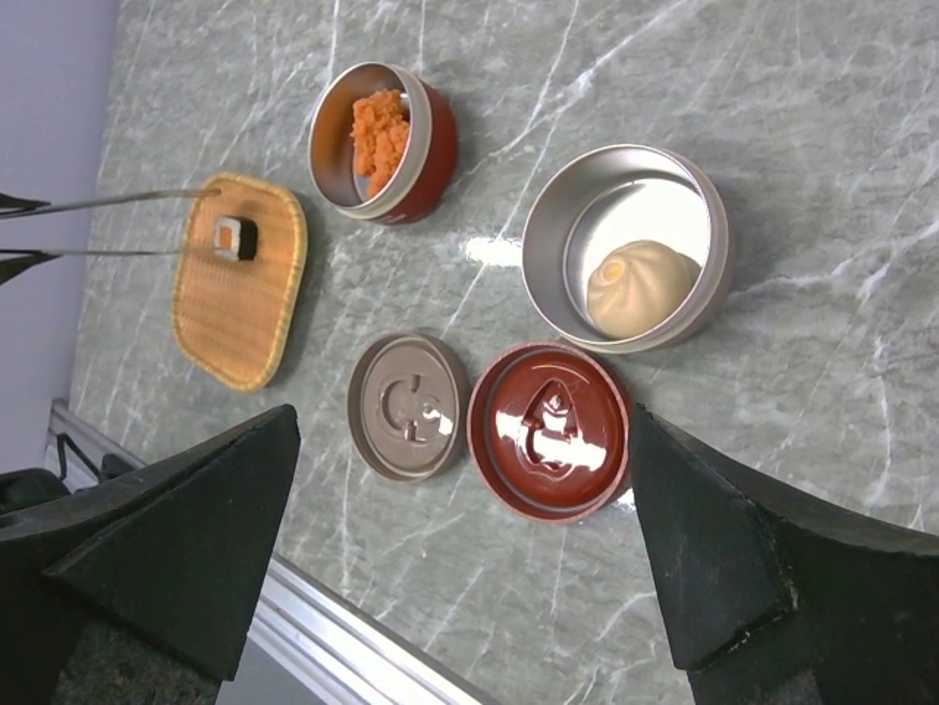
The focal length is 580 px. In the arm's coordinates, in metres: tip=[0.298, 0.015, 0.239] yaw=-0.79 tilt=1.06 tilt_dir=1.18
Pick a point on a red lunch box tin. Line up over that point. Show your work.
Red lunch box tin: pixel (385, 140)
Spot straight below the gripper: (699, 401)
Offset right in the image ≈ -0.206 m
Offset up in the image ≈ 0.187 m
Image right, in the arm's axes = (cos(yaw), sin(yaw)) = (cos(-0.79), sin(-0.79)) = (0.704, -0.710)
Image up, in the arm's axes = (-sin(yaw), cos(yaw)) = (0.710, 0.704)
Move = offset right · image right + offset up · image up = -0.206 · (0.704, -0.710) + 0.187 · (0.710, 0.704) = (-0.012, 0.278) m
New position = tip + move = (0.298, 0.015) + (-0.012, 0.278) = (0.286, 0.293) m
Length of the move = √((-0.012)² + 0.278²) = 0.278 m
Lined up already (within 0.02 m)? 0.278 ≥ 0.02, so no
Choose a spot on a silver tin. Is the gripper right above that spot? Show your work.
Silver tin: pixel (704, 294)
Spot straight below the gripper: (699, 401)
Offset right in the image ≈ 0.015 m
Offset up in the image ≈ 0.055 m
Image right, in the arm's axes = (cos(yaw), sin(yaw)) = (cos(-0.79), sin(-0.79)) = (0.704, -0.710)
Image up, in the arm's axes = (-sin(yaw), cos(yaw)) = (0.710, 0.704)
Move = offset right · image right + offset up · image up = 0.015 · (0.704, -0.710) + 0.055 · (0.710, 0.704) = (0.050, 0.028) m
New position = tip + move = (0.298, 0.015) + (0.050, 0.028) = (0.348, 0.043) m
Length of the move = √(0.050² + 0.028²) = 0.057 m
Lined up (within 0.02 m)? 0.057 ≥ 0.02, so no
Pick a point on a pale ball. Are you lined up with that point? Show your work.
Pale ball: pixel (641, 282)
Spot straight below the gripper: (699, 401)
Offset right in the image ≈ -0.015 m
Offset up in the image ≈ 0.063 m
Image right, in the arm's axes = (cos(yaw), sin(yaw)) = (cos(-0.79), sin(-0.79)) = (0.704, -0.710)
Image up, in the arm's axes = (-sin(yaw), cos(yaw)) = (0.710, 0.704)
Move = offset right · image right + offset up · image up = -0.015 · (0.704, -0.710) + 0.063 · (0.710, 0.704) = (0.034, 0.055) m
New position = tip + move = (0.298, 0.015) + (0.034, 0.055) = (0.332, 0.070) m
Length of the move = √(0.034² + 0.055²) = 0.065 m
Lined up (within 0.02 m)? 0.065 ≥ 0.02, so no
